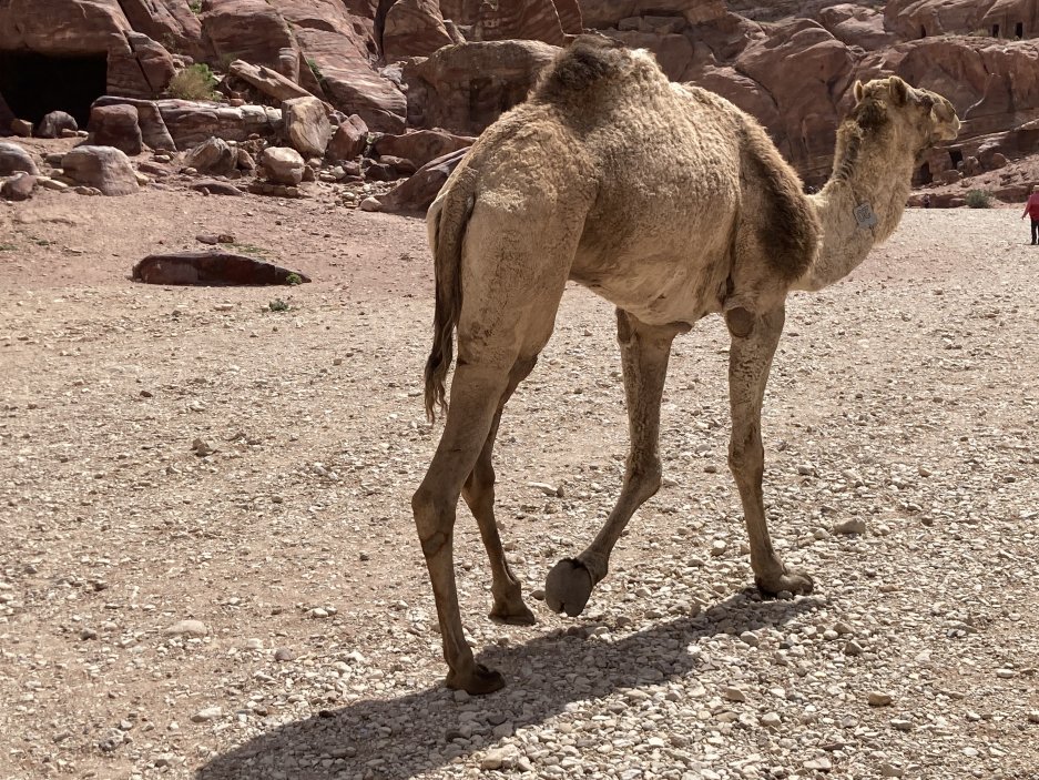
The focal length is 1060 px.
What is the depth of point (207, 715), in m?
4.238
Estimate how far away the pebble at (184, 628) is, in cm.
500.4
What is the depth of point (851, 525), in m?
5.840
